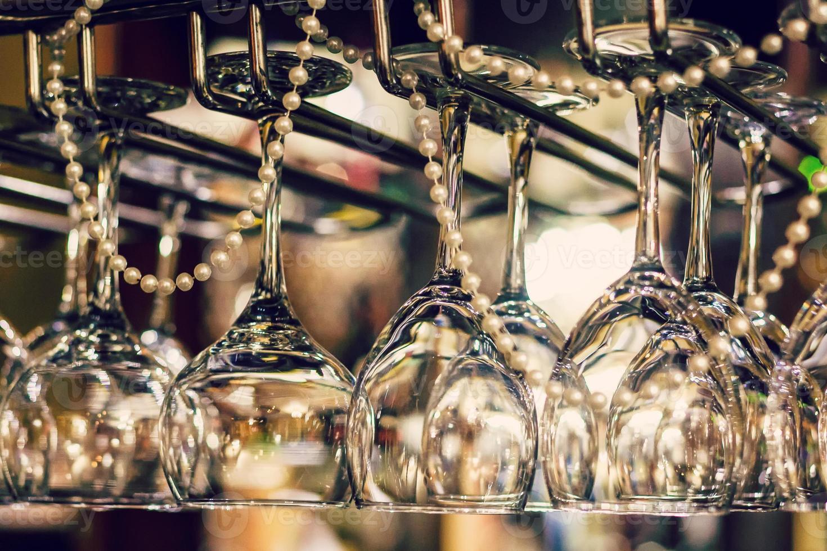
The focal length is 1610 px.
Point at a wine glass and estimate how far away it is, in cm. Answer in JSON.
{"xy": [623, 350], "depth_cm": 64.0}
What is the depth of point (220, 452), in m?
0.67
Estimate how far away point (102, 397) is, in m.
0.75
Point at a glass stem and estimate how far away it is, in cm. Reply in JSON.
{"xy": [271, 249], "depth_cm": 72.7}
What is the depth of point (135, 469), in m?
0.75
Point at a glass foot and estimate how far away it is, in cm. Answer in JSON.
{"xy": [638, 49], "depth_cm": 61.8}
